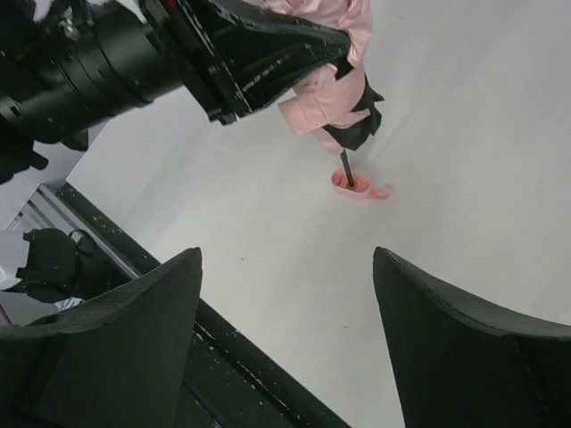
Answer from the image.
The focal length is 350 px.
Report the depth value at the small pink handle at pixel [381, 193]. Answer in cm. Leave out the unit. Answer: 45.1
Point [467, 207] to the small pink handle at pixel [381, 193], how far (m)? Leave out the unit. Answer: 0.103
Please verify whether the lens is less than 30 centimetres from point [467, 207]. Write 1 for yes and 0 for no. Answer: 0
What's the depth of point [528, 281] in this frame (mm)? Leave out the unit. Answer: 358
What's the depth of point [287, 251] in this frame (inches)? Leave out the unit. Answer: 18.5
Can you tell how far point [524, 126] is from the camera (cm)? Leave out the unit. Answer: 41.4
